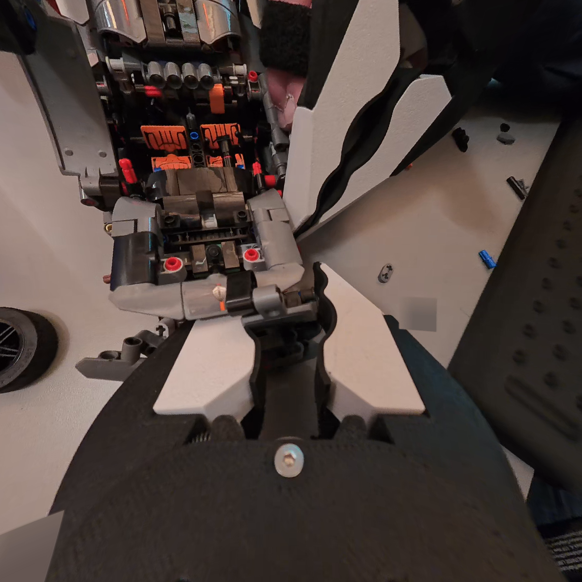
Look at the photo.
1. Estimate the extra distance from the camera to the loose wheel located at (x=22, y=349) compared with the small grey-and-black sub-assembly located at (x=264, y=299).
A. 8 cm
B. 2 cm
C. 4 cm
C
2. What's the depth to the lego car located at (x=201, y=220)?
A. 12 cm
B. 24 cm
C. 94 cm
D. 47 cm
A
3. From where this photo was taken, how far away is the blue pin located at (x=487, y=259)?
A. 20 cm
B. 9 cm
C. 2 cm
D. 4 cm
A
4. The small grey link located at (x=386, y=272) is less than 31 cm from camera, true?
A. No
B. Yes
B
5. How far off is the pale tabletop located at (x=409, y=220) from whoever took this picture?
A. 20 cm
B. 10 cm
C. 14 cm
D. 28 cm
A
